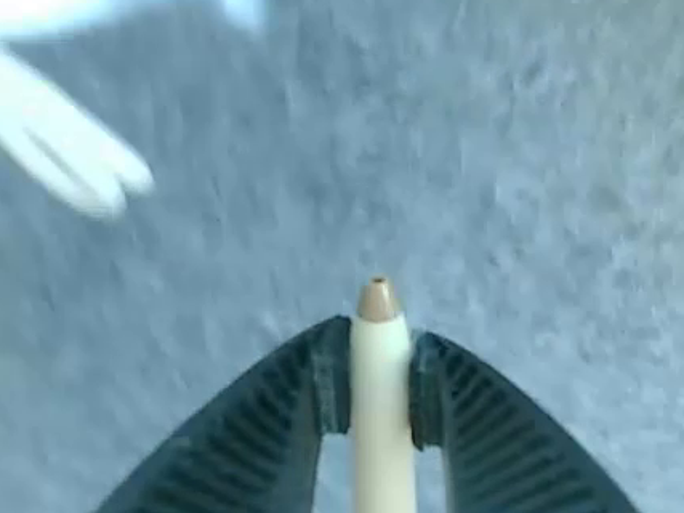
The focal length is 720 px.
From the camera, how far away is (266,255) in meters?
0.255

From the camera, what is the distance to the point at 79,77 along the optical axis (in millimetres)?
248

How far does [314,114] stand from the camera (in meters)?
0.242

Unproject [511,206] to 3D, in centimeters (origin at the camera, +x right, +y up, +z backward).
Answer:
(5.8, 1.7, -24.4)

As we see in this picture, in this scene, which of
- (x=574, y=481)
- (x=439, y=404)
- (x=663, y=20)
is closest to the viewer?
(x=574, y=481)

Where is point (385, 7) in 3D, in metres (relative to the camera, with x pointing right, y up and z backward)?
(0.014, 0.081, -0.231)

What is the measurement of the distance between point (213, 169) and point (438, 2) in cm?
9.3

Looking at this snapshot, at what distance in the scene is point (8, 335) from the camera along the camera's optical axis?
0.271m

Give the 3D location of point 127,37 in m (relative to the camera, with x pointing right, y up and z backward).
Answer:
(-0.070, 0.072, -0.243)

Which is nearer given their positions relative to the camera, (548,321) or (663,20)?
(663,20)

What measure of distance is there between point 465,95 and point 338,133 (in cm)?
4.4

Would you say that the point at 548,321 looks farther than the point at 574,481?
Yes

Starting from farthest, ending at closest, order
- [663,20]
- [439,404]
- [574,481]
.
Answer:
[663,20]
[439,404]
[574,481]

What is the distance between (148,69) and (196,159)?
3.3 centimetres

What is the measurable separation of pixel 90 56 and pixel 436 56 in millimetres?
114

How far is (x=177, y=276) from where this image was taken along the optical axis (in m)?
0.259

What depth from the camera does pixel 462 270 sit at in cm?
25.0

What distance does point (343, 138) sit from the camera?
0.243 m

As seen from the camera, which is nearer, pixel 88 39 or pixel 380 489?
pixel 380 489

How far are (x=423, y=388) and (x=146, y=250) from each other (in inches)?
6.35

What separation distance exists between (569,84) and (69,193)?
0.567 ft

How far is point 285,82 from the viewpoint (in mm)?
240

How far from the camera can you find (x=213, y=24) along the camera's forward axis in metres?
0.239
